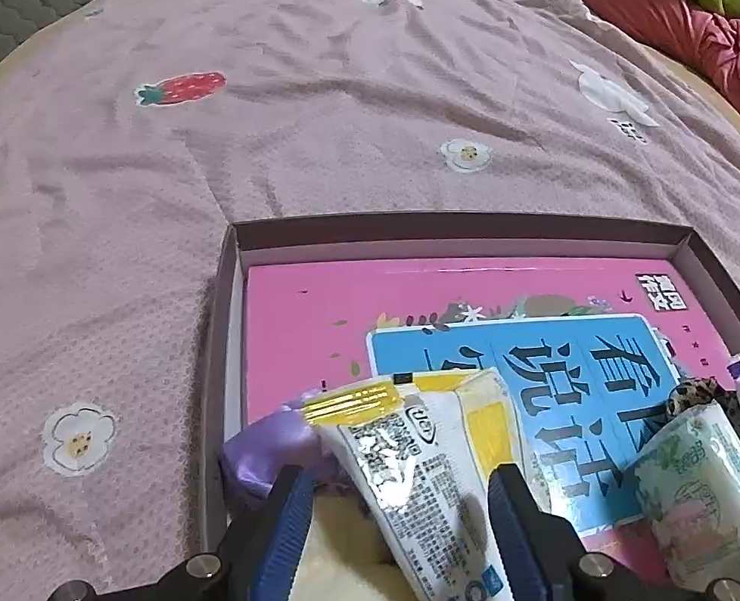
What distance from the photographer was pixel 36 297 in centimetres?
20.7

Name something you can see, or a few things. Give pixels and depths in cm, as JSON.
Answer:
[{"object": "bed", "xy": [105, 250], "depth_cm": 23.4}, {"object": "yellow pack", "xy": [447, 494], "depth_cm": 11.8}]

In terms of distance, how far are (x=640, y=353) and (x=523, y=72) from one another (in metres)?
0.336

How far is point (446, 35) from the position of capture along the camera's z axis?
461mm

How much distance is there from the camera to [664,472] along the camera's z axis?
0.499ft

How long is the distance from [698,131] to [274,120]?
1.606 feet

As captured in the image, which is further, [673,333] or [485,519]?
[673,333]

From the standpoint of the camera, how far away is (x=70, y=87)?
34.8cm

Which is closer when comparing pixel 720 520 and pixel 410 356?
pixel 720 520

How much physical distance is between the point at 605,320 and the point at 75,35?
645mm

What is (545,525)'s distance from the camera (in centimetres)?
8.3

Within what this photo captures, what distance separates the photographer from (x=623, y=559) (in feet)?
0.500

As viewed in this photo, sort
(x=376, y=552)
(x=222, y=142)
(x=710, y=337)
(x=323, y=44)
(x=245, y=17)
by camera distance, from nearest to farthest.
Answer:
(x=376, y=552), (x=710, y=337), (x=222, y=142), (x=323, y=44), (x=245, y=17)

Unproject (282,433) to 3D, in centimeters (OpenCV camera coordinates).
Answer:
(-2.9, 4.3, 14.7)

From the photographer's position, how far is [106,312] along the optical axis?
0.209 meters

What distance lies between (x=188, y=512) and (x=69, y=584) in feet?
0.343

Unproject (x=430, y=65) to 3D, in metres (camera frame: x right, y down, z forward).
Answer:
(0.054, -0.228, 0.404)

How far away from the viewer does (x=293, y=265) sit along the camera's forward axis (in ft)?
0.803
